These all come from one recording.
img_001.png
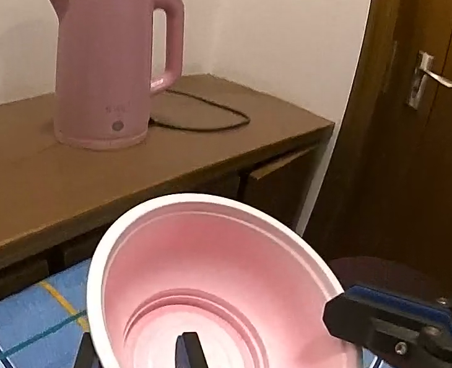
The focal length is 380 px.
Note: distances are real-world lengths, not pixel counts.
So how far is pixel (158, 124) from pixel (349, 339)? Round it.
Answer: ~54 cm
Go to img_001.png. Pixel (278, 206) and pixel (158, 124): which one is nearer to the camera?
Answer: pixel (158, 124)
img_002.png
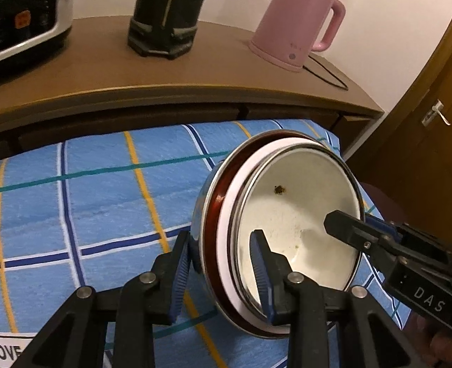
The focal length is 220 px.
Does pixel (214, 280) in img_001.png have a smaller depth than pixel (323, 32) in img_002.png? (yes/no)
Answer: yes
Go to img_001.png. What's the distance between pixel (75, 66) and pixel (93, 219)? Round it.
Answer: ~22 cm
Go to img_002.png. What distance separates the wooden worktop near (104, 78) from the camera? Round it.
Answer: ~21 cm
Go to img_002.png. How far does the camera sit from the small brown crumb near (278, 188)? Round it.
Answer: ~16 cm
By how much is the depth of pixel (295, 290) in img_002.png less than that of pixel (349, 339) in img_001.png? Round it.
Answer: 7 cm
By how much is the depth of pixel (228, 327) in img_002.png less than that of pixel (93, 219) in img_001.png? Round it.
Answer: 24 cm
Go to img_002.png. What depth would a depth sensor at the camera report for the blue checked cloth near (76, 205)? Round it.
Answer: ~17 cm
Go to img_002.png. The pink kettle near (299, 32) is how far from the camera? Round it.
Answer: ~37 cm
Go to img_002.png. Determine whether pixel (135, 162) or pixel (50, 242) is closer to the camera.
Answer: pixel (50, 242)
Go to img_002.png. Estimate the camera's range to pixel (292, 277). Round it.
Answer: ~8 cm
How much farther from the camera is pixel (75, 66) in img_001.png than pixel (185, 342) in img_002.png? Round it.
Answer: 32 cm
